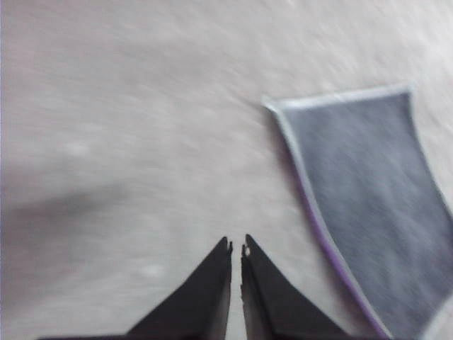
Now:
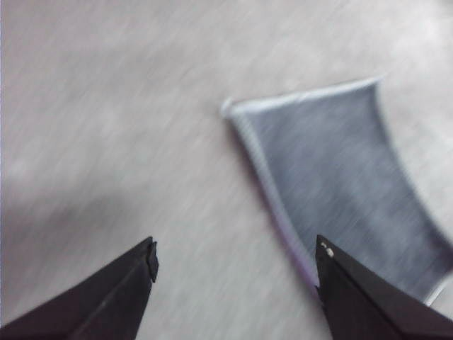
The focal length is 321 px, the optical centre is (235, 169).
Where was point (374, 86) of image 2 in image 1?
[407, 92]
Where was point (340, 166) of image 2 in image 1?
[371, 167]
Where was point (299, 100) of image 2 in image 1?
[335, 101]
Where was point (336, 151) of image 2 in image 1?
[367, 153]
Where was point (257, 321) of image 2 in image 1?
hidden
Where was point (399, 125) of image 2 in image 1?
[428, 131]
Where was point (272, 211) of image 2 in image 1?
[306, 205]
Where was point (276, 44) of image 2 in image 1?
[314, 45]
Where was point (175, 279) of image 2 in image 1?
hidden
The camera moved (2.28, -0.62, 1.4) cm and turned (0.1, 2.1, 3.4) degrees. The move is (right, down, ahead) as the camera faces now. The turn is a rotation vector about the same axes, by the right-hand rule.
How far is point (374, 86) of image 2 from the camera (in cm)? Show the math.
In image 1: (407, 92)
Lens distortion: small
With the camera's turn undone = (407, 92) rotated by (-0.1, -2.1, -3.4) degrees = (387, 84)
Shift in x = 387 - 374 = 13 px
Pixels from centre = 387 - 235 = 152 px
Depth = (focal length * move right - pixels from centre * move ahead) / shift = (321 * 2.28 - 152 * 1.4) / 13 = (731.88 - 212.8) / 13 = 519.08 / 13 = 39.9 cm
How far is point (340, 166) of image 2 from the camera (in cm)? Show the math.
In image 1: (371, 167)
Lens distortion: small
With the camera's turn undone = (371, 167) rotated by (-0.1, -2.1, -3.4) degrees = (357, 160)
Shift in x = 357 - 340 = 17 px
Pixels from centre = 357 - 235 = 122 px
Depth = (focal length * move right - pixels from centre * move ahead) / shift = (321 * 2.28 - 122 * 1.4) / 17 = (731.88 - 170.8) / 17 = 561.08 / 17 = 33.0 cm
